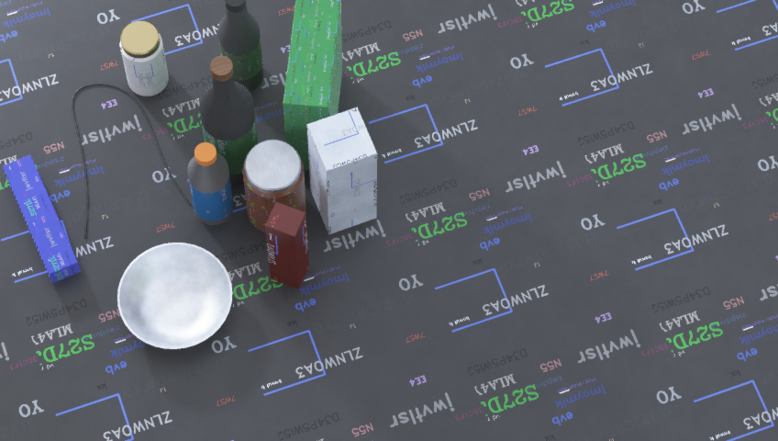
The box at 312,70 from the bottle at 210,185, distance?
0.21 meters
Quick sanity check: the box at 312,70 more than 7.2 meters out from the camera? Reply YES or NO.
NO
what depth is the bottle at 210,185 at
2.89 meters
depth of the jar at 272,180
2.87 meters
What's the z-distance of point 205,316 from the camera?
2.95 meters
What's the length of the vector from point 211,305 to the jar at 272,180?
0.21 meters
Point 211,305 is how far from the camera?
2.95 meters
